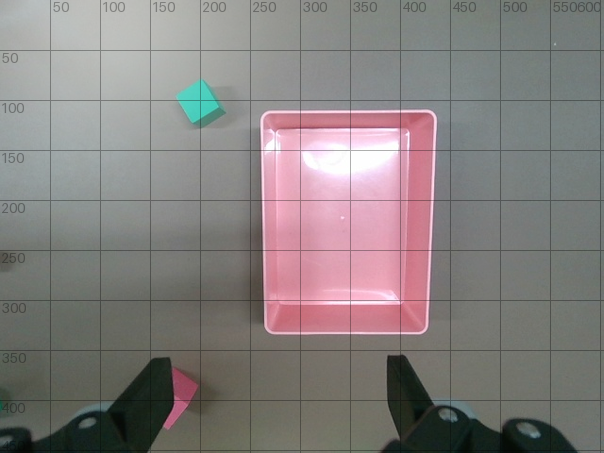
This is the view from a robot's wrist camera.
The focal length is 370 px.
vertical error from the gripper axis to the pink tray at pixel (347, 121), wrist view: 17.3 centimetres up
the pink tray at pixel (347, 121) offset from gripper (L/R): 8.0 centimetres right
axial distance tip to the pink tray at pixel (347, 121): 40.1 centimetres
